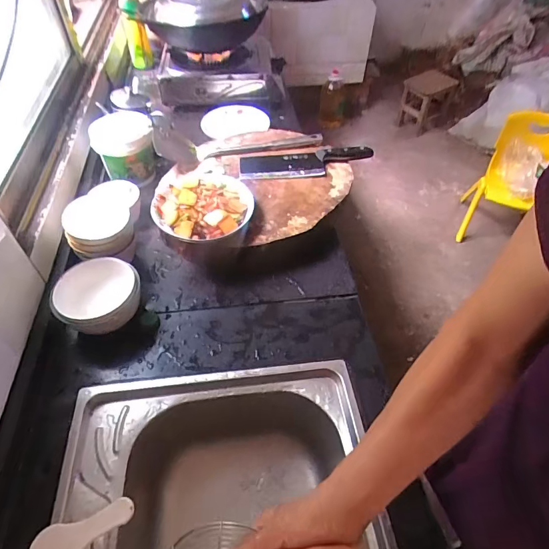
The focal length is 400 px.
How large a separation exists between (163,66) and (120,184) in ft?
1.358

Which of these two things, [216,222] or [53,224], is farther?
[53,224]

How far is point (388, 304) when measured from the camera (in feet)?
5.549

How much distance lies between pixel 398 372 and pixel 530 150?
1.049 meters

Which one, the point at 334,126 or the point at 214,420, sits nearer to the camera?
the point at 214,420

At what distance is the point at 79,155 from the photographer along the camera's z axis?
2.805 ft

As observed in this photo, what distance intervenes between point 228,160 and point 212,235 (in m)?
0.262

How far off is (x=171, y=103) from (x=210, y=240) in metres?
0.610

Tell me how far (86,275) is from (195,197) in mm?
234

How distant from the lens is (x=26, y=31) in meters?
0.944

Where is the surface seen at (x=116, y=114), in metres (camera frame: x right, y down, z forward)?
(-0.349, -0.354, 0.881)

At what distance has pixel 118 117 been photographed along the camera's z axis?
875 millimetres

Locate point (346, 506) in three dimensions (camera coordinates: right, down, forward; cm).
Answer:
(6.7, 21.4, 36.8)

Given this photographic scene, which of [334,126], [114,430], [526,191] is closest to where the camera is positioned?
[114,430]

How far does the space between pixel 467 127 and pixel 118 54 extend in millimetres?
1847

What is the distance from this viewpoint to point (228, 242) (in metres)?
0.709

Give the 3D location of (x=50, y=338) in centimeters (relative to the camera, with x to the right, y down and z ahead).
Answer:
(-37.4, 10.6, 66.4)

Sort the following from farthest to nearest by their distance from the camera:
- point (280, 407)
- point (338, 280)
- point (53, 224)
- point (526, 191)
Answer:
point (526, 191) > point (53, 224) > point (338, 280) > point (280, 407)

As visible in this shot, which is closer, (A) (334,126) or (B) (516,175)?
(B) (516,175)

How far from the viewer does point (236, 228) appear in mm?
706

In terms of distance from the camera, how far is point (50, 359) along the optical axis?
2.092 feet

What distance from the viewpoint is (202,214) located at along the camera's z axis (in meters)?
0.725

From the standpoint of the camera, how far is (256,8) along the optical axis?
1.057m
